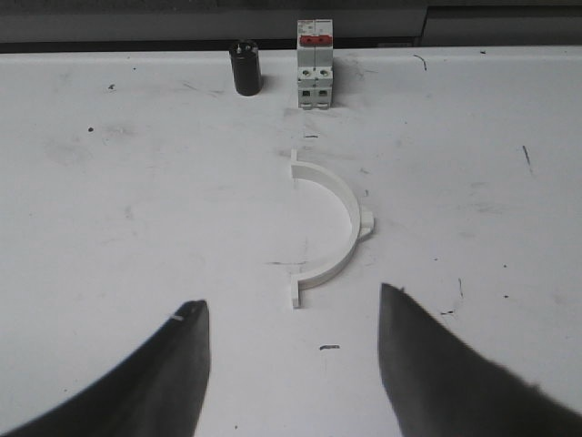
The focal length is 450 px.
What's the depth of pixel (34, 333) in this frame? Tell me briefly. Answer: Depth: 36.3 centimetres.
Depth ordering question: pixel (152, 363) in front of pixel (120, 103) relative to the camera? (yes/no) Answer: yes
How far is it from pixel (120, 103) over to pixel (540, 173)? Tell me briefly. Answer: Around 43.8 centimetres.
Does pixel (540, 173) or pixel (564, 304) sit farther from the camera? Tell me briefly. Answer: It would be pixel (540, 173).
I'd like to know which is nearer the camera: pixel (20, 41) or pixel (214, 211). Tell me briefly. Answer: Pixel (214, 211), it seems.
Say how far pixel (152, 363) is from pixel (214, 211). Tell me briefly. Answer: That's roughly 34.0 centimetres.
